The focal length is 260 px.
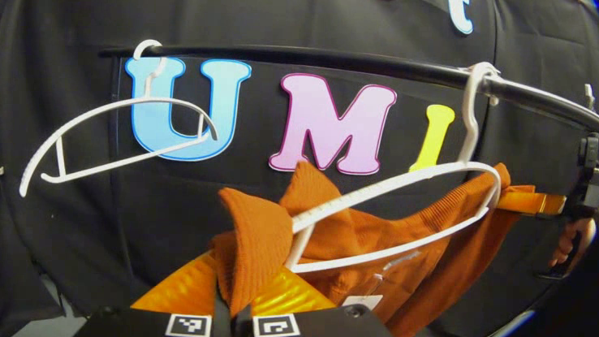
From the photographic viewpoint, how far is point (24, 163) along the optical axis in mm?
455

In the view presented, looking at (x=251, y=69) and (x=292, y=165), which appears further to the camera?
(x=292, y=165)

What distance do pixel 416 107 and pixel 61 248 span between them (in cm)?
132.3

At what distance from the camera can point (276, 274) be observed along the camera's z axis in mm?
113

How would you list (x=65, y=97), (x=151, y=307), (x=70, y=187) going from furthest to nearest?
1. (x=70, y=187)
2. (x=65, y=97)
3. (x=151, y=307)

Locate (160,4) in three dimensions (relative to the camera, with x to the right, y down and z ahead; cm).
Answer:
(-32.5, -46.1, 45.2)

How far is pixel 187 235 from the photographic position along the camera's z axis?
2.317ft

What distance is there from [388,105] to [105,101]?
0.766 meters

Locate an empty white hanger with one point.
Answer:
(112,136)

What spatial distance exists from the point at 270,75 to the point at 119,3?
1.526 ft

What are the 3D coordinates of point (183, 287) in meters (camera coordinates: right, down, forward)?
(-0.044, 0.059, 0.091)

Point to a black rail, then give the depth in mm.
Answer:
(347, 61), 196 mm

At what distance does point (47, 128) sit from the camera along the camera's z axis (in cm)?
46.2

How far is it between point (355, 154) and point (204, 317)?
68.3cm

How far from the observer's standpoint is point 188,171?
2.041ft

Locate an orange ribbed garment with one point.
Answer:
(364, 237)

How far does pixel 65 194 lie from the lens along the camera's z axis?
0.548 meters

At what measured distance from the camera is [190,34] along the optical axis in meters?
0.513

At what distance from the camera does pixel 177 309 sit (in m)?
0.076

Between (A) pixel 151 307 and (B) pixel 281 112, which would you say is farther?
(B) pixel 281 112
